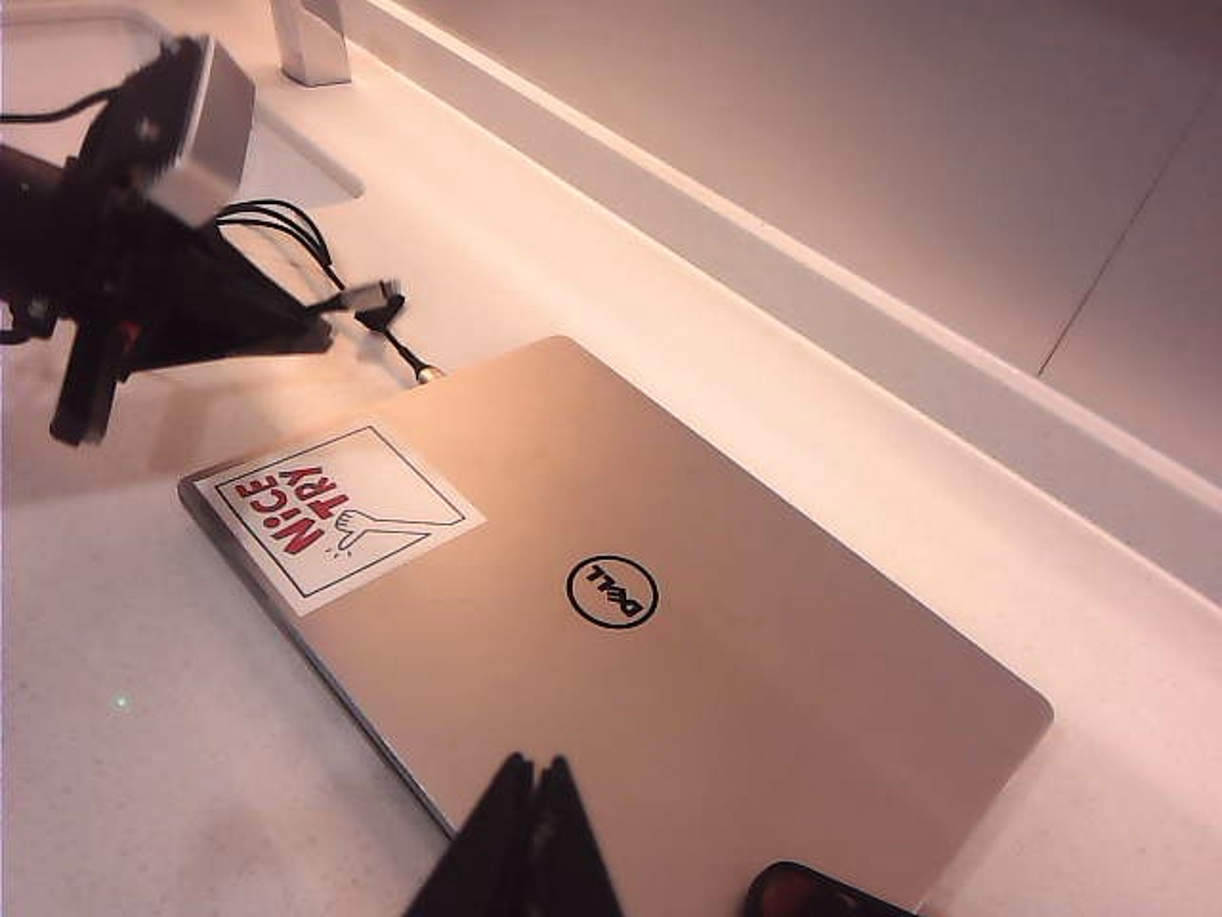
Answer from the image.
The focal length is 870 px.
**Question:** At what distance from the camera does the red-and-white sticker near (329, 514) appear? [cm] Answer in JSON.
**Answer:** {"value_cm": 38.0}

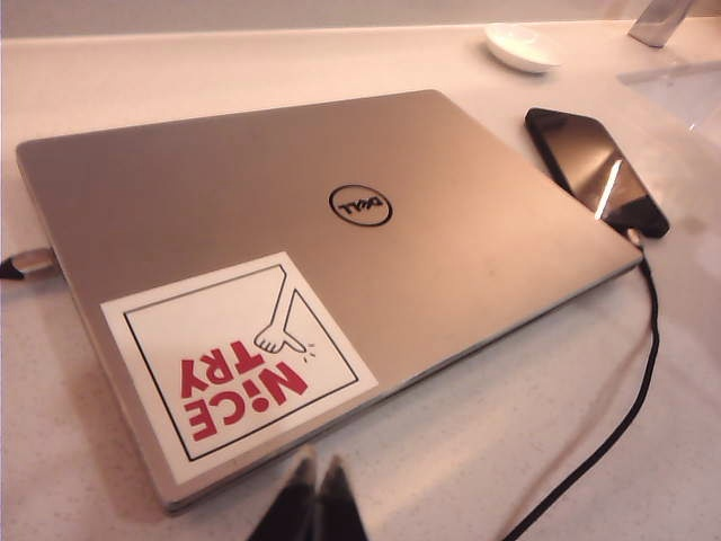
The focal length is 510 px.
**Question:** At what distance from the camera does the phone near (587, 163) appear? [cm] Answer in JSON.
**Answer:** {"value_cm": 44.6}

